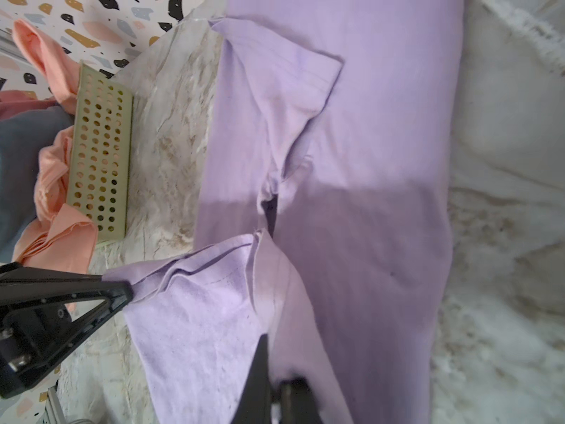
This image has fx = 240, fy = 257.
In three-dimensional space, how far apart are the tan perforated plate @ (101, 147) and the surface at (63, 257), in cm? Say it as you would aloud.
seventeen centimetres
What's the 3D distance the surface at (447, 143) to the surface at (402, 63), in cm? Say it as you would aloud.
five centimetres
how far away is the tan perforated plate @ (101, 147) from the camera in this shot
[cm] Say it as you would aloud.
thirty-eight centimetres
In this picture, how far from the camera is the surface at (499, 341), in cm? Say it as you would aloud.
eleven centimetres
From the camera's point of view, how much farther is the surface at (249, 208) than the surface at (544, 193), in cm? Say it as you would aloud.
nine centimetres
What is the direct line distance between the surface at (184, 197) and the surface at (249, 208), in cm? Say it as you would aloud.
thirteen centimetres
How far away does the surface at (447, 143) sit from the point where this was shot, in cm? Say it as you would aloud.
thirteen centimetres
